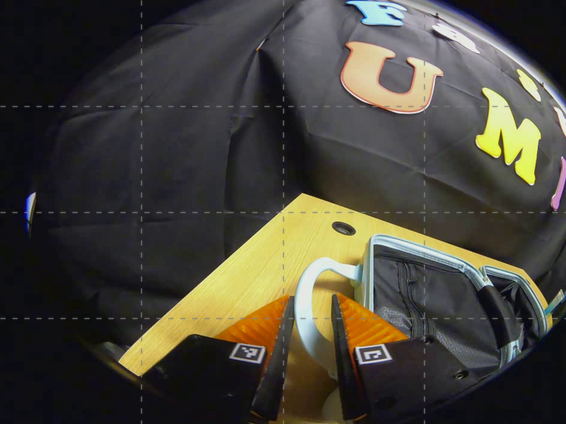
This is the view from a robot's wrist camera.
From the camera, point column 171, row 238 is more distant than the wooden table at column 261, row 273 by 0.269 m.
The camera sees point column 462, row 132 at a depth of 0.291 m.
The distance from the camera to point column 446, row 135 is 0.317 m.
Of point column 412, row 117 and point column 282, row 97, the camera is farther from point column 282, row 97.
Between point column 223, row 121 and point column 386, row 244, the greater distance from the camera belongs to point column 223, row 121.
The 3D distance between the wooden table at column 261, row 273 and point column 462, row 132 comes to 0.588 m.
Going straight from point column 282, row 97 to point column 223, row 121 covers 0.167 m.
